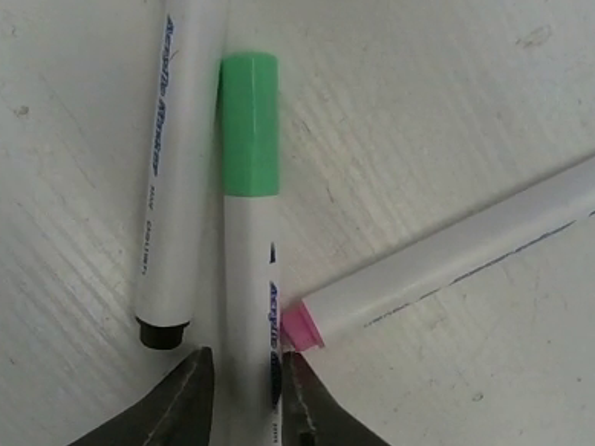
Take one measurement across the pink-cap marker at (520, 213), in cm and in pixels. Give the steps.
True size ≈ 1.3 cm
Opposite edges: (512, 196), (535, 243)
Size in the image = √((535 − 512)² + (243 − 196)²) = 52 px
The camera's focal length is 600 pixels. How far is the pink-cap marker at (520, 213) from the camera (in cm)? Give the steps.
Distance = focal length × true size ÷ size in the image = 600 × 1.3 ÷ 52 = 15.0 cm
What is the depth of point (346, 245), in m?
0.144
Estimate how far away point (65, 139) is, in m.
0.133
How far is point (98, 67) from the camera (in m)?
0.130
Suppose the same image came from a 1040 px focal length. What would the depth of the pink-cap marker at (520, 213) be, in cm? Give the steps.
Distance = focal length × true size ÷ size in the image = 1040 × 1.3 ÷ 52 = 26.0 cm
